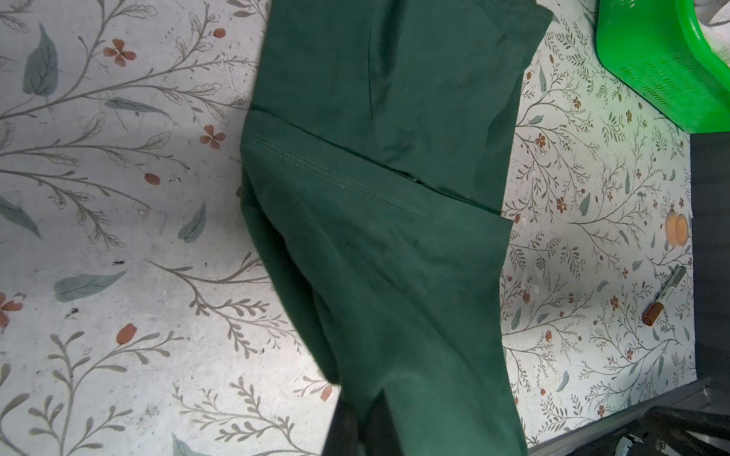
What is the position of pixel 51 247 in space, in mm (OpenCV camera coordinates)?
(-165, 10, 153)

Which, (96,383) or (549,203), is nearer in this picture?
(96,383)

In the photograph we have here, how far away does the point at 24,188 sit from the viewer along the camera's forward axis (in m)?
0.149

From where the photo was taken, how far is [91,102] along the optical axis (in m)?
0.163

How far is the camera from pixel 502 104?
297mm

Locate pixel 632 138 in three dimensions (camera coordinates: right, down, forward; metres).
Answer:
(0.386, -0.121, 0.439)

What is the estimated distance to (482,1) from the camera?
0.281m

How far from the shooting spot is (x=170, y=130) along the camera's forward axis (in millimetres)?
179

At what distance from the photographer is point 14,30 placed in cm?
15.0

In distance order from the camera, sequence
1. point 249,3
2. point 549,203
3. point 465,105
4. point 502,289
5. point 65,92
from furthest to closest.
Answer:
point 549,203 → point 502,289 → point 465,105 → point 249,3 → point 65,92

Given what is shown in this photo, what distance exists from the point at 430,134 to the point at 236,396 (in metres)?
0.235

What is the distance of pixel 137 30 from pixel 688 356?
2.655 feet

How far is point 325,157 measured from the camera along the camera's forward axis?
21.1 cm

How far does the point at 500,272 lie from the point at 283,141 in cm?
22.7

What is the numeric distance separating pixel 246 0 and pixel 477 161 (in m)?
0.220

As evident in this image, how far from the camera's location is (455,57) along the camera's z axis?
27.0 cm

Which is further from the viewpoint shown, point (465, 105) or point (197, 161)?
point (465, 105)

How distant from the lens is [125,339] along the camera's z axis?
16.6 cm

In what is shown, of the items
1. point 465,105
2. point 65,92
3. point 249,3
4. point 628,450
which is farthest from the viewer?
point 628,450

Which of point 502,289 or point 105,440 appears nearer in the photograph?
point 105,440

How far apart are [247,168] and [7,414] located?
0.548 ft

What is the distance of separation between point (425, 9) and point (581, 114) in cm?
26.1

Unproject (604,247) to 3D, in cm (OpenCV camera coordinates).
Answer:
(31.3, 2.4, 39.6)
